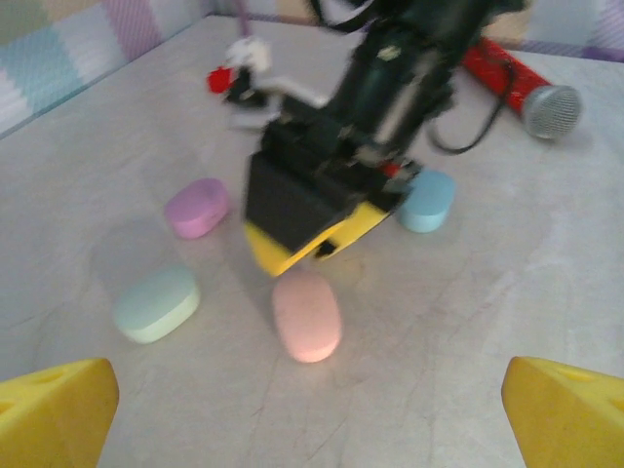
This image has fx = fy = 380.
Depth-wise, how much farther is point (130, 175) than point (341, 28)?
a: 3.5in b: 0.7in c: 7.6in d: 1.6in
c

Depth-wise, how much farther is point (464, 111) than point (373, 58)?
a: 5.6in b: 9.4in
b

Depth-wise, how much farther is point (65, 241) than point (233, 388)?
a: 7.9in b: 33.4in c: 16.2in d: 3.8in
d

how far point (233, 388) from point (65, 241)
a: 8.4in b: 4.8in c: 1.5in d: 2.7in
a

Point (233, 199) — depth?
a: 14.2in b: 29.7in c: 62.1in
a

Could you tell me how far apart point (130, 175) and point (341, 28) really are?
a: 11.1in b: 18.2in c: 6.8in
a

